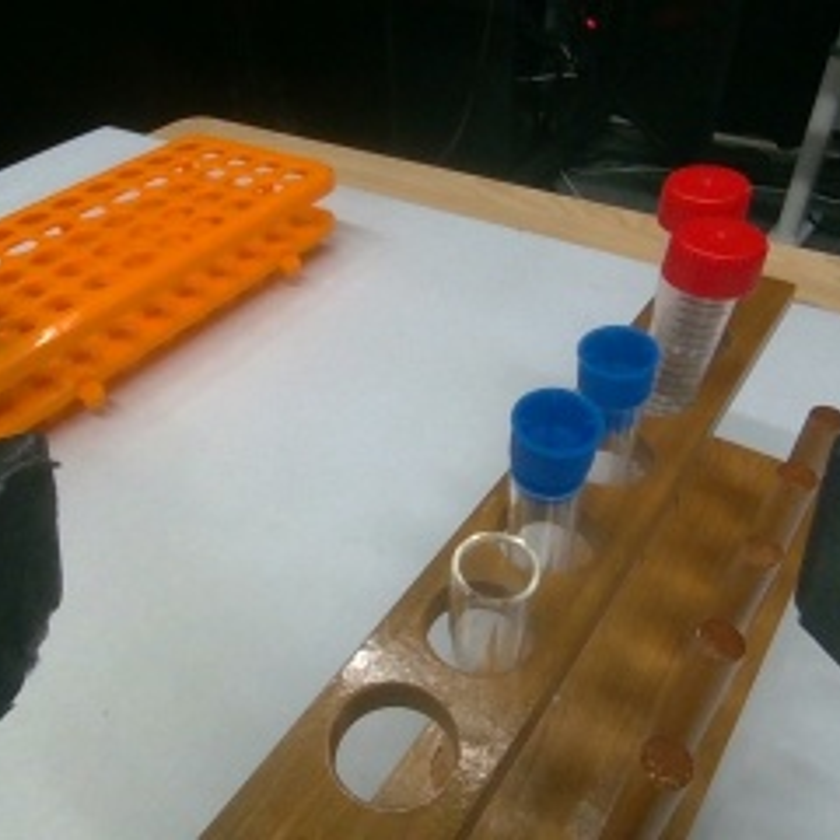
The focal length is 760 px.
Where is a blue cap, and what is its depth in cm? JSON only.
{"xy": [554, 418], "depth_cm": 14.1}
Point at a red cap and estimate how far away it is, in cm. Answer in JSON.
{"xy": [719, 246], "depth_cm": 16.7}
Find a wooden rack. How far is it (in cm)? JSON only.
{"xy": [568, 747], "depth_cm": 20.2}
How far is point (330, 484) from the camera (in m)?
0.305
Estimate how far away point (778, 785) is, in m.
0.204
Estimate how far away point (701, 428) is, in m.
0.190
